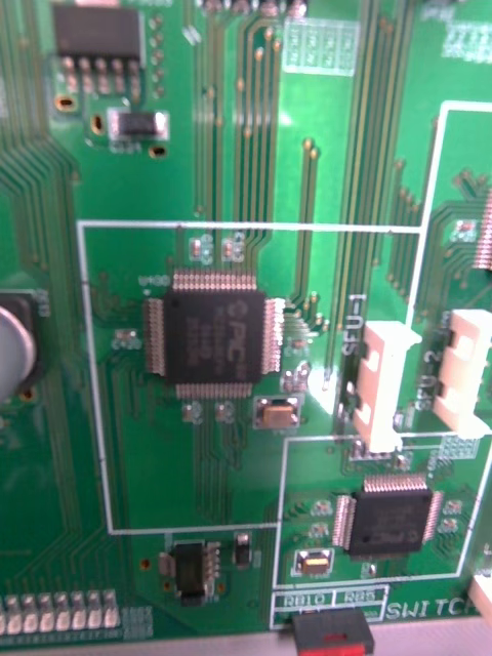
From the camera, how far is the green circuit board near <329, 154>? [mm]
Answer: Roughly 37 millimetres
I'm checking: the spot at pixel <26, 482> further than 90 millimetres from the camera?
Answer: No
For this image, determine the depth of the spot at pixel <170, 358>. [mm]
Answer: Roughly 41 millimetres
